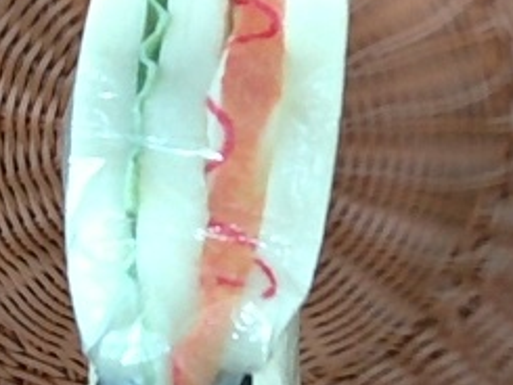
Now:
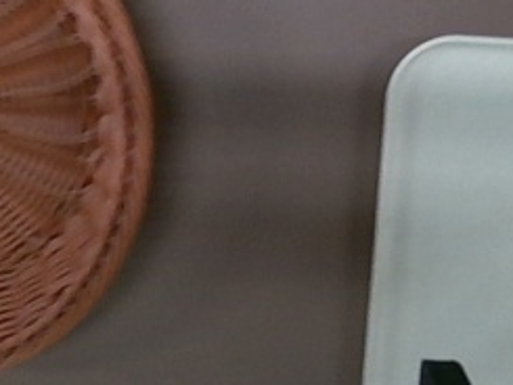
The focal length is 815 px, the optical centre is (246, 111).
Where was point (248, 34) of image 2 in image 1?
out of view
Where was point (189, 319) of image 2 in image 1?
out of view
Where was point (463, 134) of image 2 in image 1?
out of view
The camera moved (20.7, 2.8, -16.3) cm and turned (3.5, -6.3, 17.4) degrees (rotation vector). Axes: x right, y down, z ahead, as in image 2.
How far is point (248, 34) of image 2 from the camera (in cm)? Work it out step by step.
In image 1: out of view, so can't triangulate
Depth ≈ 43.6 cm
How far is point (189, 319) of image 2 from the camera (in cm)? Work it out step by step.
In image 1: out of view, so can't triangulate
Depth ≈ 47.2 cm
